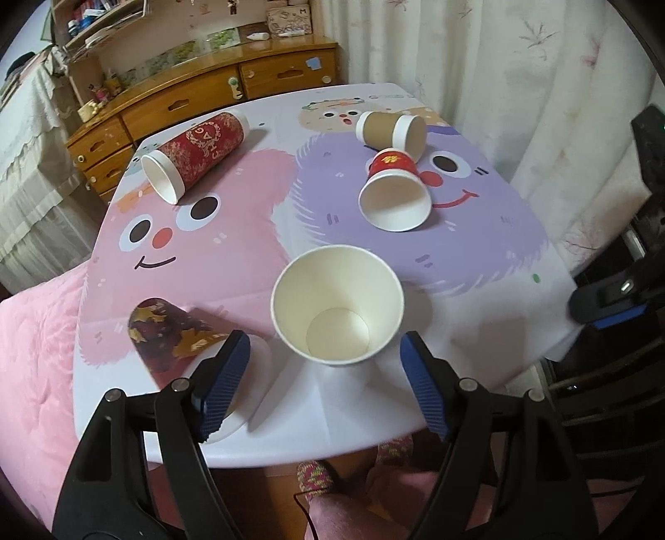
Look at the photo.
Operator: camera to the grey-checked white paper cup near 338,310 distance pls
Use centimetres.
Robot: 23.7
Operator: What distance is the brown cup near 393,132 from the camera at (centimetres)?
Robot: 30.2
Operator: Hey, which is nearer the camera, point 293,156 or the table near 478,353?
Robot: table near 478,353
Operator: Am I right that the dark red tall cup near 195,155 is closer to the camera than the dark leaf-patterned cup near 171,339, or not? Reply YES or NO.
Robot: NO
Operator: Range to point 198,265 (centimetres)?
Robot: 27.3
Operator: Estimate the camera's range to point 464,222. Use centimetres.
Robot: 28.4
